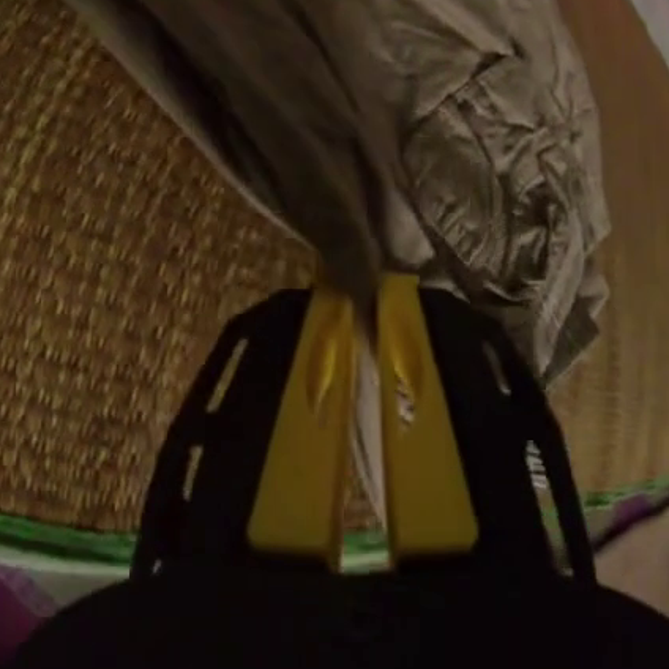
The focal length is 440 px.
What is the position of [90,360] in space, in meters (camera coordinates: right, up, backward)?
(-0.088, -0.011, -0.151)

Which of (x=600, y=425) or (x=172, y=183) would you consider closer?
(x=172, y=183)

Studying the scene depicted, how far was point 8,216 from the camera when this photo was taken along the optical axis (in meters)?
0.132

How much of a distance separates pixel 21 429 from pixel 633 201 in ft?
2.043

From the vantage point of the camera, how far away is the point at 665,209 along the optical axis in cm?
56.4

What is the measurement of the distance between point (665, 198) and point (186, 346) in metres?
0.733

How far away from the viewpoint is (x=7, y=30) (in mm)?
121

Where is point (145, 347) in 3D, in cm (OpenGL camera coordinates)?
(-7.0, -0.6, -16.1)

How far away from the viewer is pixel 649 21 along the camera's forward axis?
0.671 meters

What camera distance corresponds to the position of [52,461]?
5.64 inches

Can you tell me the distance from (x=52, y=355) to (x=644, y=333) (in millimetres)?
588

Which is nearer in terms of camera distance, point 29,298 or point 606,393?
point 29,298

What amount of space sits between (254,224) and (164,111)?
60 millimetres

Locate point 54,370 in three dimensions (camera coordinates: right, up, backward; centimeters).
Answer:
(-9.9, -1.5, -14.4)

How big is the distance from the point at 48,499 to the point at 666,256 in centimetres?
74.9

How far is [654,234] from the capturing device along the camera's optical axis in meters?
0.519

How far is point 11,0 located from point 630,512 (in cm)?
70.9

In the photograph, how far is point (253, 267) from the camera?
184 millimetres

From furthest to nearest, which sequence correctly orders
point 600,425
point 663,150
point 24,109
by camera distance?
point 663,150
point 600,425
point 24,109

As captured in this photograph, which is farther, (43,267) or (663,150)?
(663,150)

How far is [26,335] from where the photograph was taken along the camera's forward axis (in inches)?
5.44

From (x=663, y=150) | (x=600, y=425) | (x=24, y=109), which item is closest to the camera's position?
(x=24, y=109)

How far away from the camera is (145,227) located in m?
0.159
